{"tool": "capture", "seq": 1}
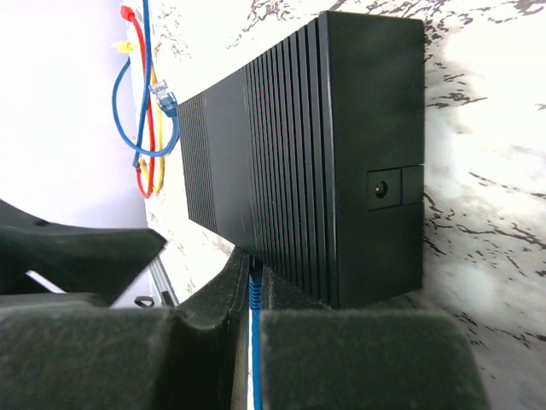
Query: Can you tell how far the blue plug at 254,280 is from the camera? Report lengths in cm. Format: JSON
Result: {"answer_cm": 10.6}
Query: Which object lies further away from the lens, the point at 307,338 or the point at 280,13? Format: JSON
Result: {"answer": "point at 280,13"}
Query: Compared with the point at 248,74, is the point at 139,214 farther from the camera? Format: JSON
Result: {"answer": true}
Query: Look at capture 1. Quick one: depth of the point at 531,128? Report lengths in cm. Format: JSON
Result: {"answer_cm": 6.2}
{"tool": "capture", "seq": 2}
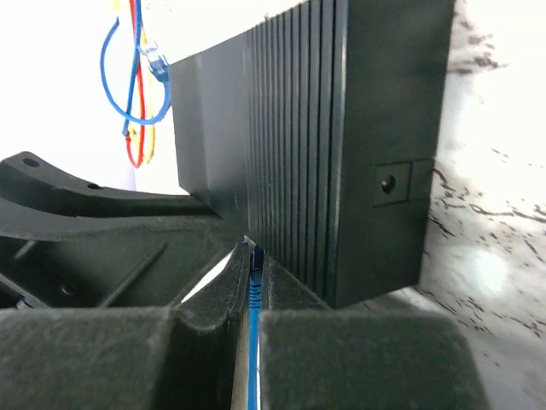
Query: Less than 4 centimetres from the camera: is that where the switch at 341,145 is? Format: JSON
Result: {"answer": false}
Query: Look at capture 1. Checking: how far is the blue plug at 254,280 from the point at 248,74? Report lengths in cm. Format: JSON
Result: {"answer_cm": 6.3}
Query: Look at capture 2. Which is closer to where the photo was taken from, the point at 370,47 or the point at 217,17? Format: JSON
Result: {"answer": "point at 370,47"}
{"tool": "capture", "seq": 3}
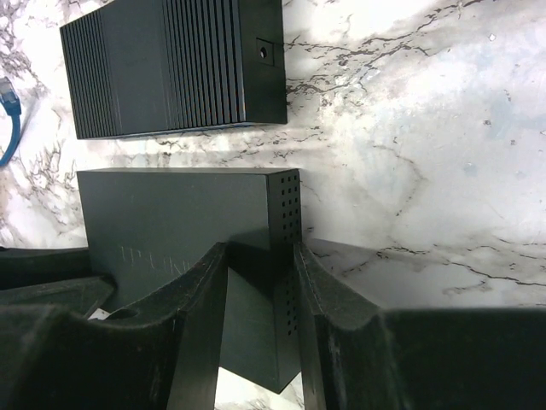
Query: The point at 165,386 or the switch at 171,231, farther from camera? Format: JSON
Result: {"answer": "switch at 171,231"}
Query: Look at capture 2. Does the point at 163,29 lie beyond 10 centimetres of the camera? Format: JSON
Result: {"answer": true}
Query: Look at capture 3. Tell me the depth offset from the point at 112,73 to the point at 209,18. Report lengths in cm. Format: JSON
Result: {"answer_cm": -4.4}
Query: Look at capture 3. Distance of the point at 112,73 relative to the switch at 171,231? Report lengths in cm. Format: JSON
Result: {"answer_cm": 8.9}
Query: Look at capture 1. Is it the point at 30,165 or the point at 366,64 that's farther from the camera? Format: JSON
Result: {"answer": "point at 30,165"}
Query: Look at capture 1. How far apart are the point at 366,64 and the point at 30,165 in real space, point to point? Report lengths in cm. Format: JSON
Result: {"answer_cm": 64.9}
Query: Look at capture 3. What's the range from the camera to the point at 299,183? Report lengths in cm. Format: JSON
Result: {"answer_cm": 14.7}
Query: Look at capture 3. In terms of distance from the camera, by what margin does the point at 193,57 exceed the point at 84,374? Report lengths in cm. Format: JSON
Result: {"answer_cm": 10.1}
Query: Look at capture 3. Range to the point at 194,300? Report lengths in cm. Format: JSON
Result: {"answer_cm": 8.5}
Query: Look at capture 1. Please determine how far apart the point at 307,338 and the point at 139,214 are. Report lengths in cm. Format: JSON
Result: {"answer_cm": 69.1}
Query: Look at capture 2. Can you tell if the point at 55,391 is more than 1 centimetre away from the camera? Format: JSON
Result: {"answer": true}
